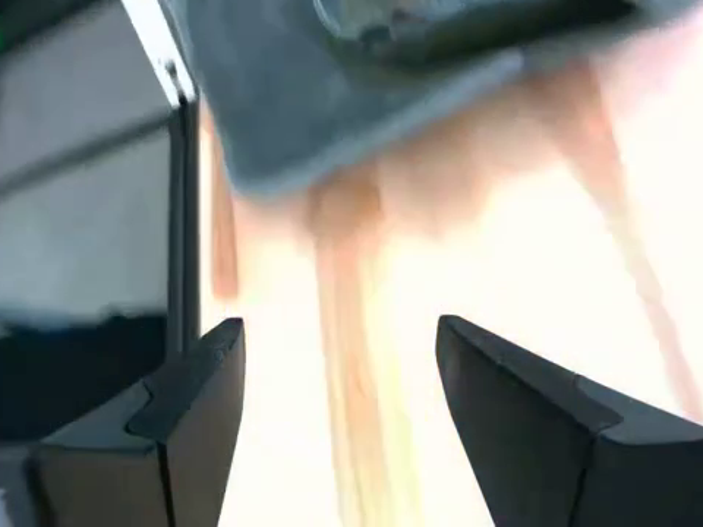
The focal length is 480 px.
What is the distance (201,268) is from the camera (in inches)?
9.22

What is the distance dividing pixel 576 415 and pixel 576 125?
0.500 feet

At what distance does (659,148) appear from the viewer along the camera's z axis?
17.6 cm

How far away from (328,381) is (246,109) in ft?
0.459

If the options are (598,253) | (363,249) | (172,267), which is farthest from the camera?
(172,267)

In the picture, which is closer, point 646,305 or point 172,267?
point 646,305

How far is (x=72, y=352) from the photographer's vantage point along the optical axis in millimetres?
255

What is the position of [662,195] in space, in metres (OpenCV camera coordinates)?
(0.105, -0.023, 0.172)

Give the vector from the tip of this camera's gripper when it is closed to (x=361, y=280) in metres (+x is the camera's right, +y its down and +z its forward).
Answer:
(0.004, -0.011, 0.093)

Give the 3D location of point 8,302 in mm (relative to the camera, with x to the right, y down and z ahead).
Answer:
(-223, 25, 288)

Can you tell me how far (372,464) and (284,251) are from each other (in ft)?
0.321

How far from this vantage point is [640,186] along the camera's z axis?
0.574 ft

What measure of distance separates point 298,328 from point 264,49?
5.48 inches

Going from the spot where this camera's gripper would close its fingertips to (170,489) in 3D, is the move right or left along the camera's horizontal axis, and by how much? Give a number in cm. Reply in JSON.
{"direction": "left", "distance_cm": 2.3}

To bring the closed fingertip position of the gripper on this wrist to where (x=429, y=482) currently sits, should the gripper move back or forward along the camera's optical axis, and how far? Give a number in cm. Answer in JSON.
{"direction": "forward", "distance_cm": 6.3}

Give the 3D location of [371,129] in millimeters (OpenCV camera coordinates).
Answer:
(8, -56, 201)

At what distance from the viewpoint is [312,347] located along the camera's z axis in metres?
0.202

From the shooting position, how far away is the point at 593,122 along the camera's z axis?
18.6cm

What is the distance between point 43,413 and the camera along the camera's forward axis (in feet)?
0.832

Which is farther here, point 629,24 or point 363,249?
point 363,249

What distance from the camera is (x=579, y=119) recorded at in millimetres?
189

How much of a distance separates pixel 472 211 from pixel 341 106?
2.94 inches

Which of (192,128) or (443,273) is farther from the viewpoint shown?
(192,128)

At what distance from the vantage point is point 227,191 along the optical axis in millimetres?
241

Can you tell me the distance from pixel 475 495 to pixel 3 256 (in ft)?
1.055

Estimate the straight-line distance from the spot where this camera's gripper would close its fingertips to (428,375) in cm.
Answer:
8.2

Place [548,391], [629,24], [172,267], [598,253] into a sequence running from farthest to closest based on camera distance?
1. [172,267]
2. [598,253]
3. [629,24]
4. [548,391]
